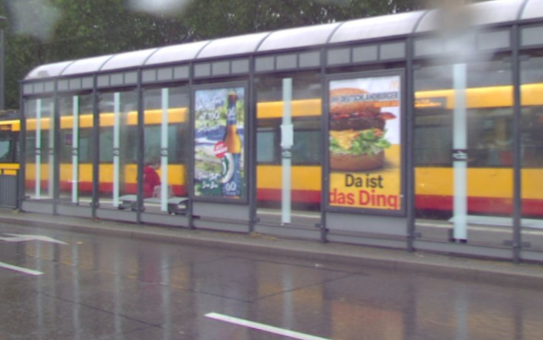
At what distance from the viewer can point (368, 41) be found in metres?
8.90

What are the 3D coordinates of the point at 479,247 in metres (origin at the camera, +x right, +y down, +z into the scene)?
(2.48, 0.89, 7.97)

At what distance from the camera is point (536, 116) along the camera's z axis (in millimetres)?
16341

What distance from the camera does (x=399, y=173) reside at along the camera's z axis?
8.61 metres

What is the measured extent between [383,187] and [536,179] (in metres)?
6.66

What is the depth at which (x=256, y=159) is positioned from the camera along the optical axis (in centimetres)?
1034

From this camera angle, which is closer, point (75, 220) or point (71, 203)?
point (75, 220)

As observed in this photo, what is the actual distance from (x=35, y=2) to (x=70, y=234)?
3506 cm

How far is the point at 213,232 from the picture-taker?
1107 cm

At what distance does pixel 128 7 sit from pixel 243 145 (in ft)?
124

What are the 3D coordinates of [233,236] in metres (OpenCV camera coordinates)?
(-0.58, 1.02, 10.60)

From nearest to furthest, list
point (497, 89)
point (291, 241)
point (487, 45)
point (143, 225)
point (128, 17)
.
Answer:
1. point (487, 45)
2. point (291, 241)
3. point (143, 225)
4. point (497, 89)
5. point (128, 17)

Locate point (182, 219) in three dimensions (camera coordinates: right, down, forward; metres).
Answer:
(-1.49, 0.80, 11.38)

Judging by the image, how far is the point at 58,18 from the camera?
41457 mm

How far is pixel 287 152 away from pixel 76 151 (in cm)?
764

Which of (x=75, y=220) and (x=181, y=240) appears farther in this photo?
(x=75, y=220)

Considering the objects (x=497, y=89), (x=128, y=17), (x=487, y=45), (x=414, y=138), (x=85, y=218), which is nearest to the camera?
(x=487, y=45)

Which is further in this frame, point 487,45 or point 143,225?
point 143,225

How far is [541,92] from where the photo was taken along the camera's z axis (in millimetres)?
13919

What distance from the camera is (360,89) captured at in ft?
29.4

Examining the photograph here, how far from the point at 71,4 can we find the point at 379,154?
37.5m

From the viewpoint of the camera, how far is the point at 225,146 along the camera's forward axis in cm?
1063

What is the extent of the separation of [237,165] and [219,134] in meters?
0.64
